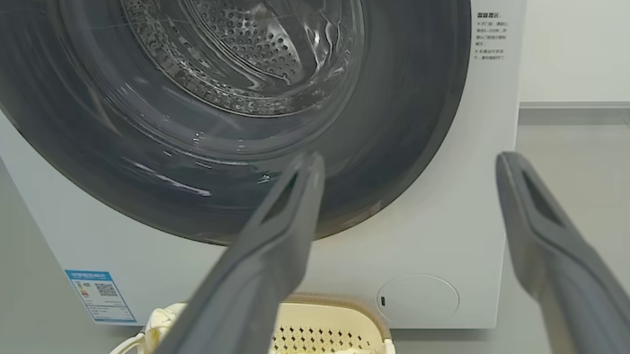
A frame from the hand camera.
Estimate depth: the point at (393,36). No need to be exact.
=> roughly 0.38 m
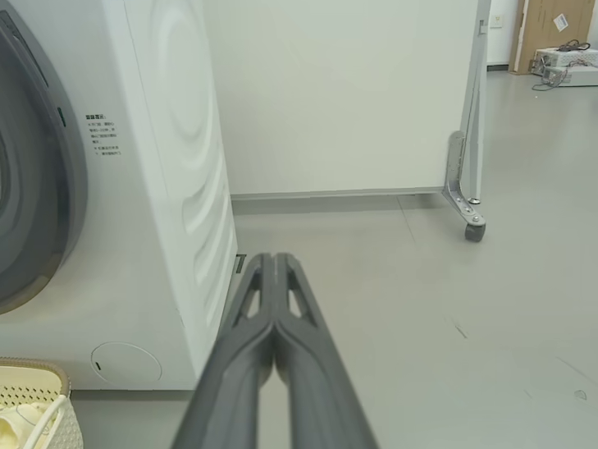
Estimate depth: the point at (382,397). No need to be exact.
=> roughly 0.65 m
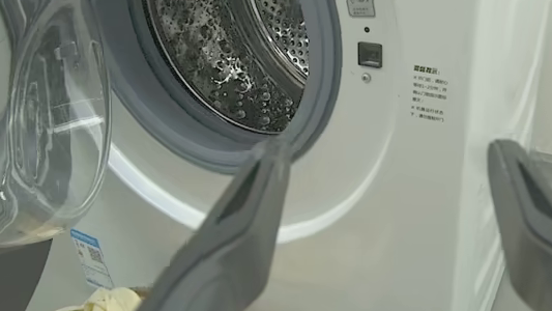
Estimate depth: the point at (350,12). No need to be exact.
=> roughly 0.43 m
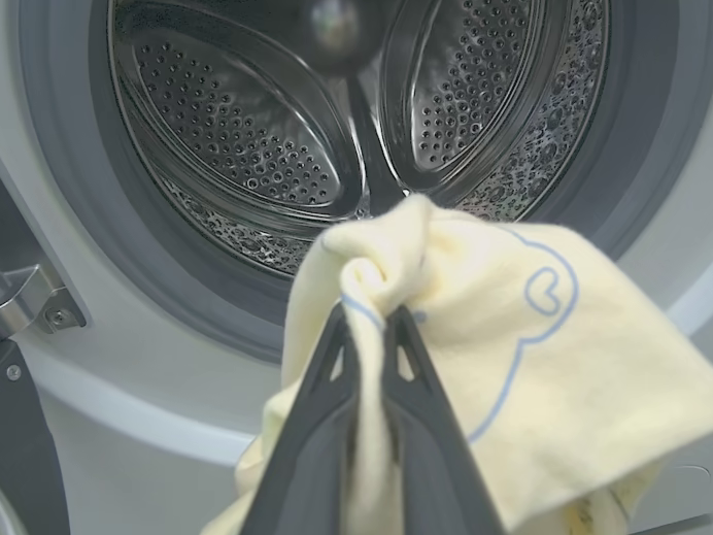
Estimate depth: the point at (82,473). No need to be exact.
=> roughly 0.33 m
